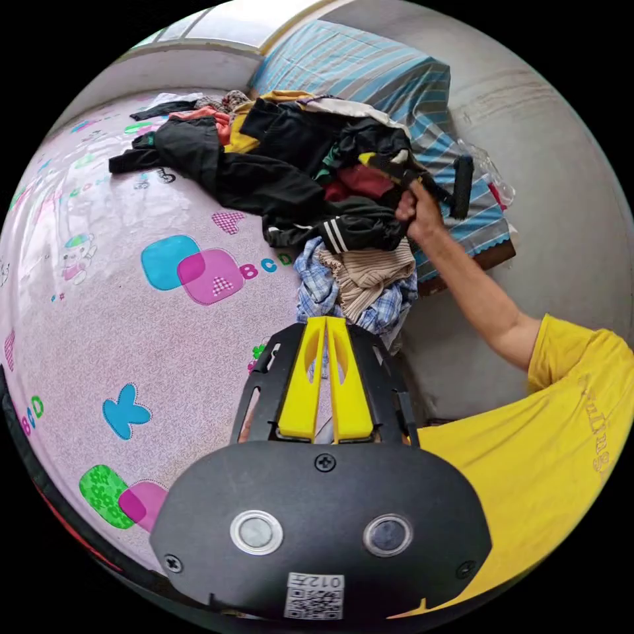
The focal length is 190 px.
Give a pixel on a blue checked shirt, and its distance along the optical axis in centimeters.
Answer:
(314,287), 44.7 centimeters

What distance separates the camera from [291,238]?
47.3 cm

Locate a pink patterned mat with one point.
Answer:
(132, 344)

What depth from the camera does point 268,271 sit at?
0.45 metres

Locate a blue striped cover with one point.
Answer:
[395, 78]

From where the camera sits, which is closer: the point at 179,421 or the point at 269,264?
the point at 179,421

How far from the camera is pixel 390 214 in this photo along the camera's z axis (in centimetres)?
43.6

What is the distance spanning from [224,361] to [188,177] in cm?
52.2

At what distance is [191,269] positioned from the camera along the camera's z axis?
0.33 meters

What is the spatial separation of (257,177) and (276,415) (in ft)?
1.90

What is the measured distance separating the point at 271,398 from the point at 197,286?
0.37 m

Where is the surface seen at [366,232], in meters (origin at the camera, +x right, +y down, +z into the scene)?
(0.119, -0.230, 0.431)

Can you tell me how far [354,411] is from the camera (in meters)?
0.07

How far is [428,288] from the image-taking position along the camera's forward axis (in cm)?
98.4

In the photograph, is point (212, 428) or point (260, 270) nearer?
point (212, 428)

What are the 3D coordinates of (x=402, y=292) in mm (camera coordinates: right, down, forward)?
(292, -108, 615)

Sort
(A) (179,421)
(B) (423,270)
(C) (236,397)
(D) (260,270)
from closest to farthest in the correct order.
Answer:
1. (A) (179,421)
2. (C) (236,397)
3. (D) (260,270)
4. (B) (423,270)

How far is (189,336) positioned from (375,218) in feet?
1.74

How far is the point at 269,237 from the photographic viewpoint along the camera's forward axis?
0.45 m

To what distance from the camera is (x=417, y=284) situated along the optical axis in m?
1.01
